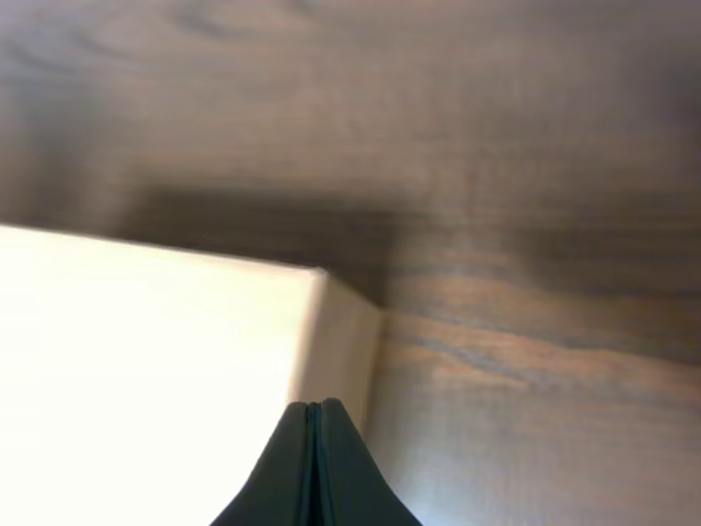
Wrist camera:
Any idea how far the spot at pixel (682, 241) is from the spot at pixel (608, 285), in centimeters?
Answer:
The actual distance between the spot at pixel (682, 241) and the spot at pixel (608, 285) is close to 3.6 cm.
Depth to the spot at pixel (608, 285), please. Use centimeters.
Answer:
From where the picture was taken, the spot at pixel (608, 285) is about 22.3 cm away.
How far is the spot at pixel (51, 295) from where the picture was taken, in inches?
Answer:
The estimated depth of the spot at pixel (51, 295) from the camera is 7.2 in.
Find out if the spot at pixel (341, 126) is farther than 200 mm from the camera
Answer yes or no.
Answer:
yes
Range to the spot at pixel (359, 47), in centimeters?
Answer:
The distance between the lens and the spot at pixel (359, 47) is 29.5 cm.
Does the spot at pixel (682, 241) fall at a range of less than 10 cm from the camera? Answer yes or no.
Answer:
no
